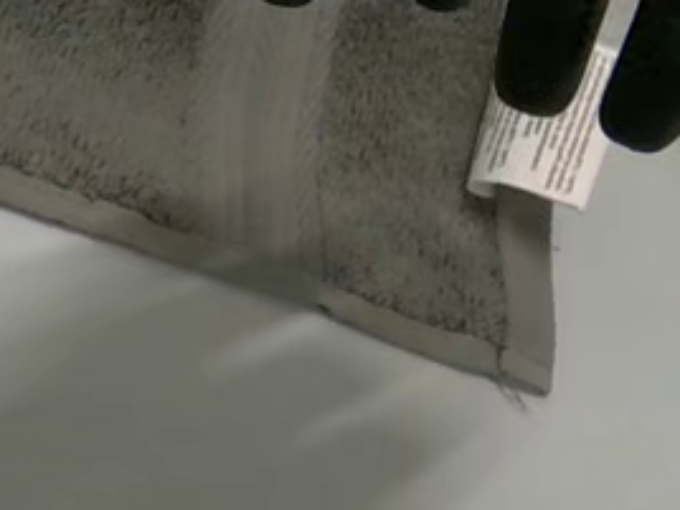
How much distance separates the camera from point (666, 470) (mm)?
279 millimeters
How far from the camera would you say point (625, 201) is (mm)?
415 millimeters
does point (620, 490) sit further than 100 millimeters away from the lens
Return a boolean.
true
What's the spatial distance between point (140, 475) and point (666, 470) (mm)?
159 millimeters
